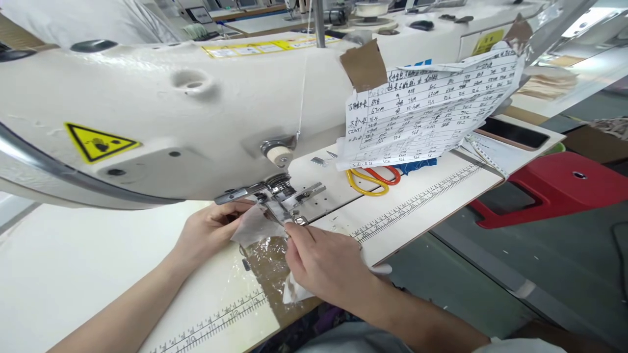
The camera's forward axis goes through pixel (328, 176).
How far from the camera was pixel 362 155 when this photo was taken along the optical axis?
0.184 meters

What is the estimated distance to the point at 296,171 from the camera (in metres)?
0.314

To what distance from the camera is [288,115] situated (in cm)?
9.2

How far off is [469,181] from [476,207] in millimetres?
871

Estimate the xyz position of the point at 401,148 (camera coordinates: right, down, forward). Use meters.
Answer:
(0.097, -0.049, 0.205)

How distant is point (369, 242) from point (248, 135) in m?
0.239

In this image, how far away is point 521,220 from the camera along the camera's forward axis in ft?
2.857

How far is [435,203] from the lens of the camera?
0.860 feet

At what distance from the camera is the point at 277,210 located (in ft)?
0.850

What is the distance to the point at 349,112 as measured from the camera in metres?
0.111

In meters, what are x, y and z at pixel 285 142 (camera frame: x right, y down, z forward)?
(-0.029, -0.030, 0.103)

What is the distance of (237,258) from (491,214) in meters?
1.221

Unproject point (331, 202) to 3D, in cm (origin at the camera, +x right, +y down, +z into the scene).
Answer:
(0.6, 6.1, 27.1)

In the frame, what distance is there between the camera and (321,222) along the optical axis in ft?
0.828

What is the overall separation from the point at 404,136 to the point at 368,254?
0.707 feet

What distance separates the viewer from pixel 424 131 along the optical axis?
0.606 ft

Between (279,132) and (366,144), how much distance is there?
0.094m
